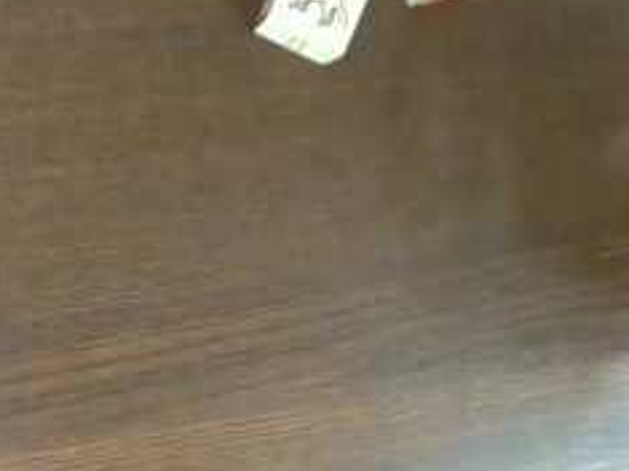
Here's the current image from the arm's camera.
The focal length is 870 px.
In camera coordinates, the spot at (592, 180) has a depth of 36.6 centimeters.
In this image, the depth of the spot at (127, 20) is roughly 31.9 centimeters.
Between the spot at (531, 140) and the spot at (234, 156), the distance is 12.3 centimeters.
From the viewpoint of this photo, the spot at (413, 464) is 35.6 centimeters away.
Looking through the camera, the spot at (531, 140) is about 35.8 centimeters away.
